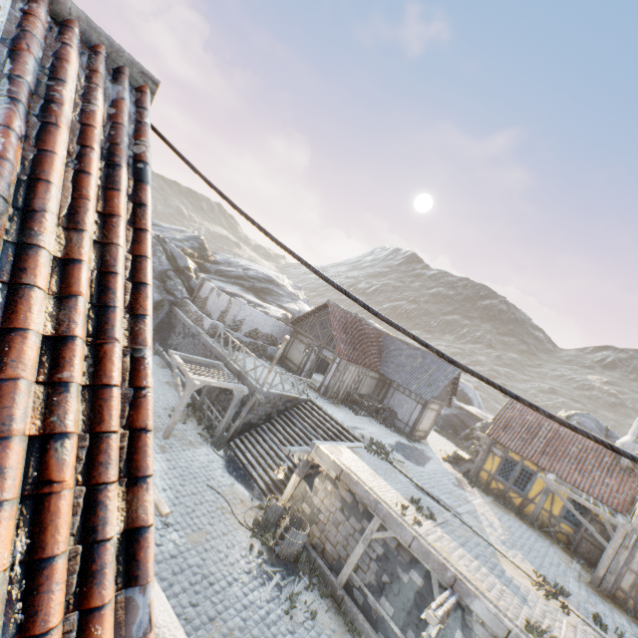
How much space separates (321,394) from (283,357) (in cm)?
497

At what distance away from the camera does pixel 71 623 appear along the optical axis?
3.95 feet

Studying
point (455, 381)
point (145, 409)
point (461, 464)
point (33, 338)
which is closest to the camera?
point (33, 338)

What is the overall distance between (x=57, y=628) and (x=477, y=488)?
21810 millimetres

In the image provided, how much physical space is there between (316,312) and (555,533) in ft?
60.4

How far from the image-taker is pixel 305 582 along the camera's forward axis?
10.6m

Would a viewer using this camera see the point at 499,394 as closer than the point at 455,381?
No

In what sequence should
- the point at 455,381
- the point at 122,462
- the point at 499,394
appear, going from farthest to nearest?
the point at 499,394 > the point at 455,381 > the point at 122,462

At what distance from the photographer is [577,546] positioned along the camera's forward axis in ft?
51.3

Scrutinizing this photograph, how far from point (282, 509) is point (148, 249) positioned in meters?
12.4

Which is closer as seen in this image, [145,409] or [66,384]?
[66,384]

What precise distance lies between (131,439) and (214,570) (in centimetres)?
1059

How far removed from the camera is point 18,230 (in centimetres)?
154

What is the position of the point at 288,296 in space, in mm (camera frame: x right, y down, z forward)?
(-3765, -2777, 39500)

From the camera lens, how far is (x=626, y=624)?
37.2 feet

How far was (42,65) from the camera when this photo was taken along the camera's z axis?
6.57 ft

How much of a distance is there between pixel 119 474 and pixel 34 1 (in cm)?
301

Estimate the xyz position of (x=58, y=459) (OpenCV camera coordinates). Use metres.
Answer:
(-1.07, 0.58, 1.31)

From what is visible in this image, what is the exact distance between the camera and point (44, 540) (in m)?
1.20

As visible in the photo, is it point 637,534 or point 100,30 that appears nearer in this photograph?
point 100,30

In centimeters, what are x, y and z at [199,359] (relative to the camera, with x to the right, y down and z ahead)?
(-641, 217, 1716)

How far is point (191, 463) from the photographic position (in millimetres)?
13641

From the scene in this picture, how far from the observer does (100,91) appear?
227 centimetres
